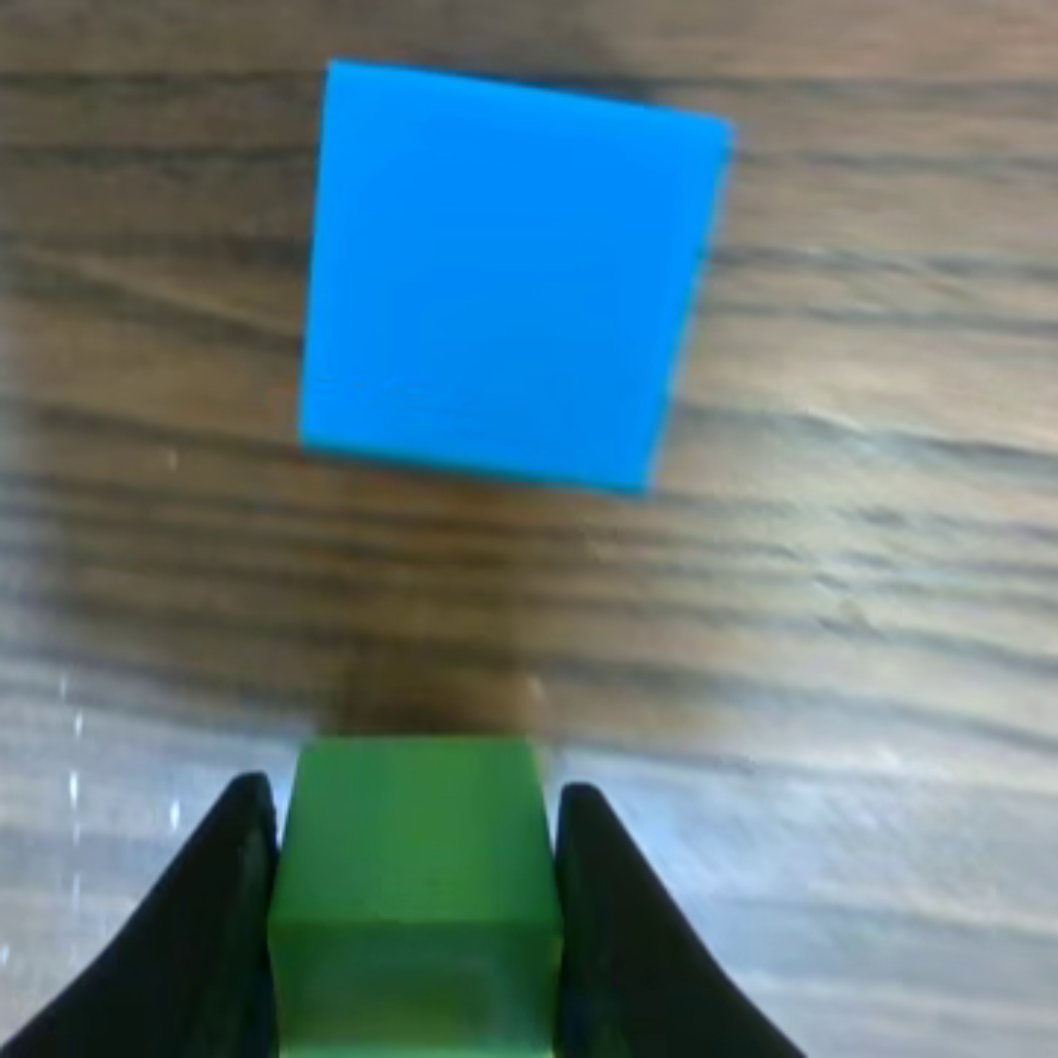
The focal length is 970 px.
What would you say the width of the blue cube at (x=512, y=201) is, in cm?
2.7 cm
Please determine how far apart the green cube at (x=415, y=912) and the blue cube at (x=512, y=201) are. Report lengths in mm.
56 mm
